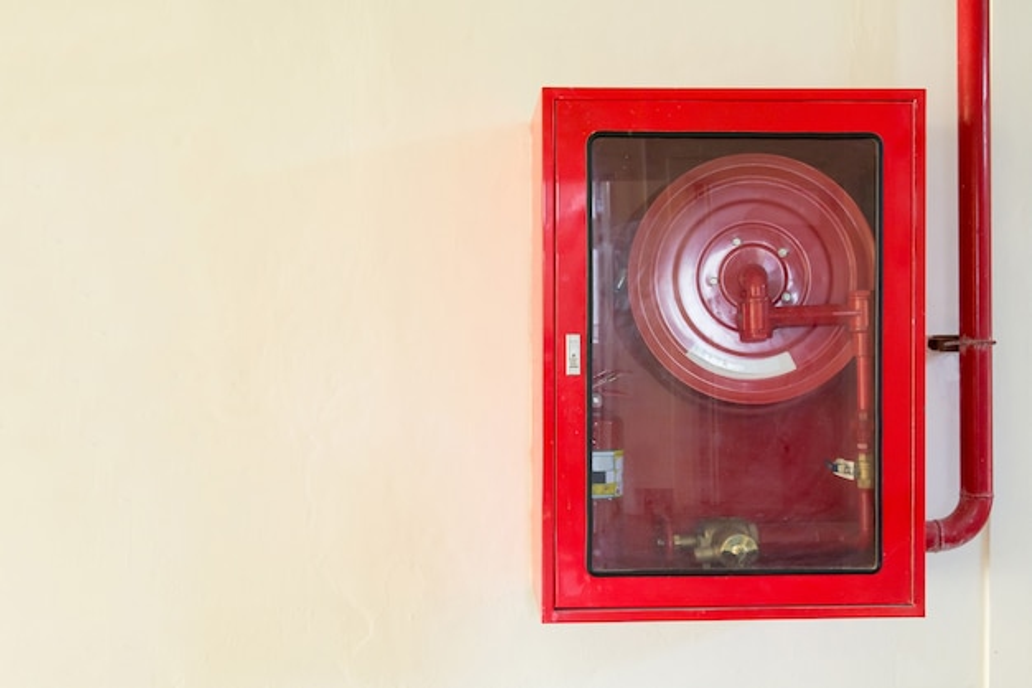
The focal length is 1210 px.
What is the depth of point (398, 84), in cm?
266.0
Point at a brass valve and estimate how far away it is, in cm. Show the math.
Position in the image: (722, 543)
Endpoints: (660, 541), (759, 545)
Span in the image = sqrt((759 - 660)^2 + (545 - 541)^2) = 99 px
Physical span: about 20.0 cm
Distance from the camera = focal length * physical span / span in the image = 1210 * 20.0 / 99 = 244.4 cm
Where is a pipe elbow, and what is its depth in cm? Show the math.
Position in the image: (958, 523)
Endpoints: (925, 550), (991, 497)
Span in the image = sqrt((991 - 925)^2 + (550 - 497)^2) = 85 px
Physical span: about 18.0 cm
Distance from the camera = focal length * physical span / span in the image = 1210 * 18.0 / 85 = 256.2 cm
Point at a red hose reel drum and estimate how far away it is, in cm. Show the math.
Position in the image: (734, 243)
Endpoints: (694, 388), (803, 164)
Span in the image = sqrt((803 - 694)^2 + (388 - 164)^2) = 249 px
Physical span: about 50.7 cm
Distance from the camera = focal length * physical span / span in the image = 1210 * 50.7 / 249 = 246.4 cm
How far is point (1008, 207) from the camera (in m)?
2.67
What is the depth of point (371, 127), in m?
2.66
